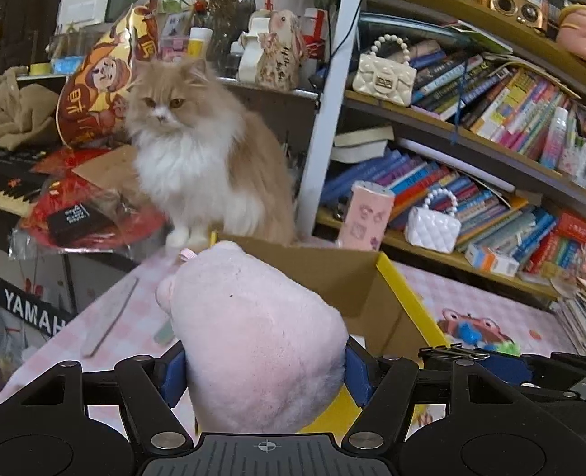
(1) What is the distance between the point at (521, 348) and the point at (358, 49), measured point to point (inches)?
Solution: Estimated: 27.4 inches.
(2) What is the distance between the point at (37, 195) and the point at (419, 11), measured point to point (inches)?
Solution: Estimated: 38.4 inches.
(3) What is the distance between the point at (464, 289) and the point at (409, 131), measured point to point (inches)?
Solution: Estimated: 15.5 inches.
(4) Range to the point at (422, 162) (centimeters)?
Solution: The depth is 75.0 centimeters.
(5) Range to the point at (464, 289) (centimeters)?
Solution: 70.3 centimeters, roughly.
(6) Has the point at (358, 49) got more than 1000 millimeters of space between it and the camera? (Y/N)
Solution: N
